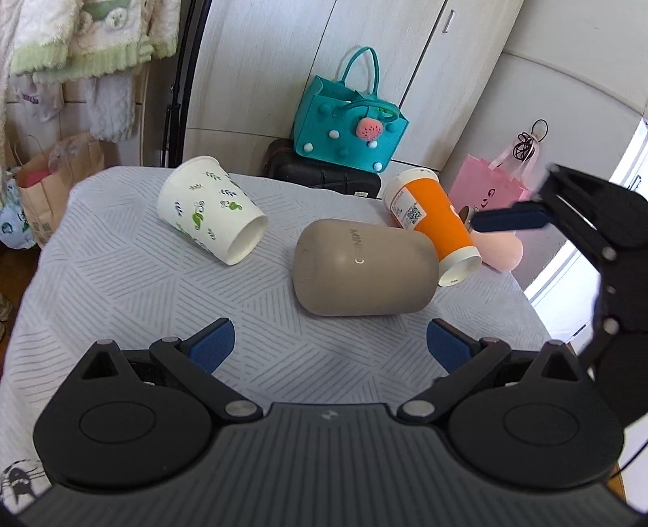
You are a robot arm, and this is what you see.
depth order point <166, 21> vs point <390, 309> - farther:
point <166, 21>
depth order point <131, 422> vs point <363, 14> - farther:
point <363, 14>
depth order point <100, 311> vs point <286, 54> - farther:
point <286, 54>
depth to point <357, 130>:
29 inches
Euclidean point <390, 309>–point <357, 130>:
25 inches
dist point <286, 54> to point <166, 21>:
14 inches
